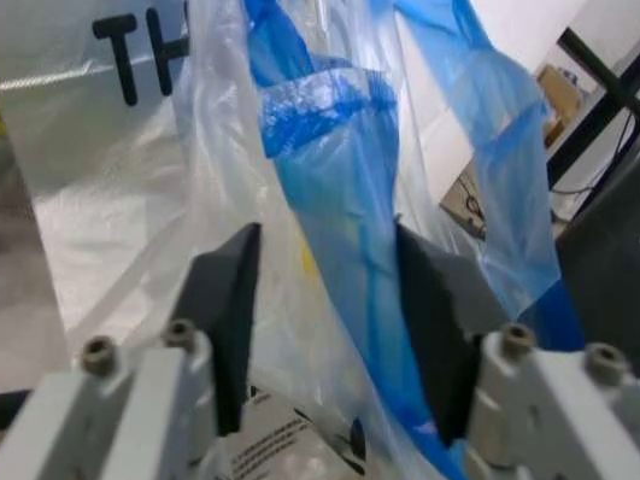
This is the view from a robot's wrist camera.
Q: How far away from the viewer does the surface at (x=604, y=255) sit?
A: About 58.6 cm.
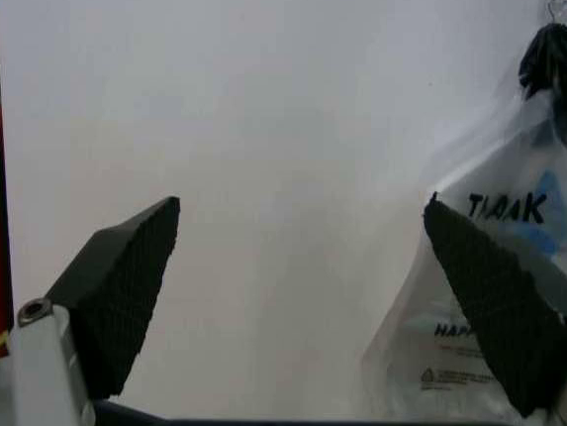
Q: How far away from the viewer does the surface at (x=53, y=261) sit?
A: About 54.3 cm.
